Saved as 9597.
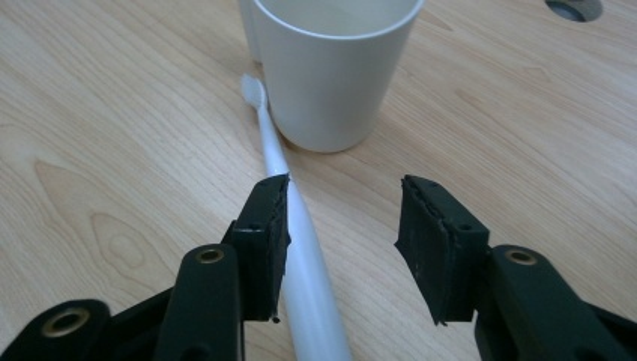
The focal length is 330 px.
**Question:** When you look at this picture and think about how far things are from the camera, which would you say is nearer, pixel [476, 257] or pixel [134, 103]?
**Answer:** pixel [476, 257]

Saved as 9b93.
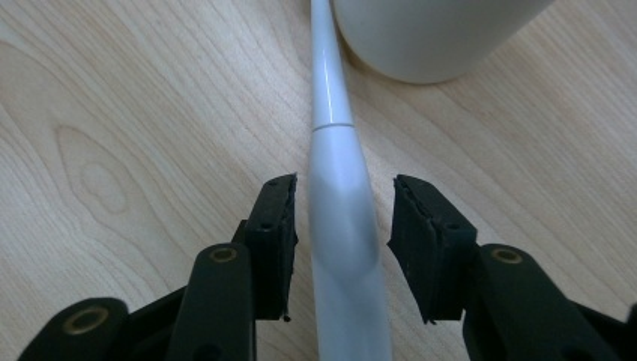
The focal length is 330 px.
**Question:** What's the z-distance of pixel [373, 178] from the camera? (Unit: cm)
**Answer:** 13.2

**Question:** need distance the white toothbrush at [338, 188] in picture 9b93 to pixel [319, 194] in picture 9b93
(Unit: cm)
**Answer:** 0.7

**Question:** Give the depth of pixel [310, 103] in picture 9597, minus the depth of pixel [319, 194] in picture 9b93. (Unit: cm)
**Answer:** 6.4

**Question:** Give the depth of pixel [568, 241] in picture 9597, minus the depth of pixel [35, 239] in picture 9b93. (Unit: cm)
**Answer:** 6.5

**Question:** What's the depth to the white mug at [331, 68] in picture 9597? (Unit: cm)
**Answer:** 13.8

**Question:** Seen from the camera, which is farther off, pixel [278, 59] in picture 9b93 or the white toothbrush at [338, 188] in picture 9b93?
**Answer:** pixel [278, 59] in picture 9b93

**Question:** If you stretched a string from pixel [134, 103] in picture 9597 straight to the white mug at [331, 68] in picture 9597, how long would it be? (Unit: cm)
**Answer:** 15.9

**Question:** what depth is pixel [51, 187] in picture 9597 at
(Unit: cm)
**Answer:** 19.7

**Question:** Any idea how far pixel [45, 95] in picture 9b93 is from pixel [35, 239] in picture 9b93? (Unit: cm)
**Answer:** 5.9

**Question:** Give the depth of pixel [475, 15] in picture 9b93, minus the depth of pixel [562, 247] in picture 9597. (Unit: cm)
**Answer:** -10.6

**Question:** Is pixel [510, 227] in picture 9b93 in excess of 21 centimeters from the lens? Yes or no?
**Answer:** no

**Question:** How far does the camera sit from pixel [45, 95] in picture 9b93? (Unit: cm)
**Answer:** 13.4

